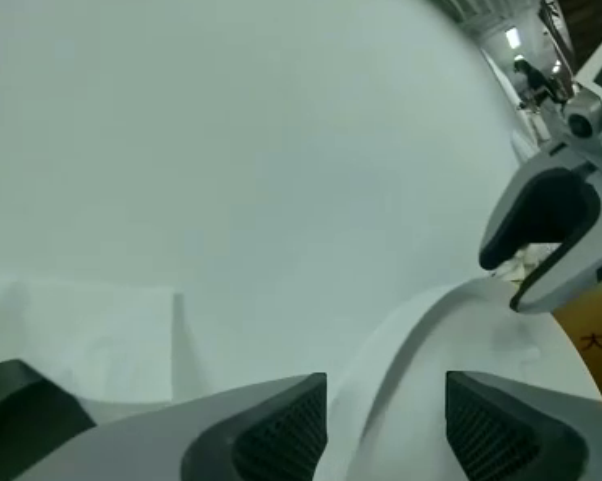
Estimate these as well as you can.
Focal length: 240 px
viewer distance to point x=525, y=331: 0.188m
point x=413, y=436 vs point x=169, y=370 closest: Point x=413, y=436
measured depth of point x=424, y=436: 0.129m
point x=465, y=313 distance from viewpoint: 0.180m
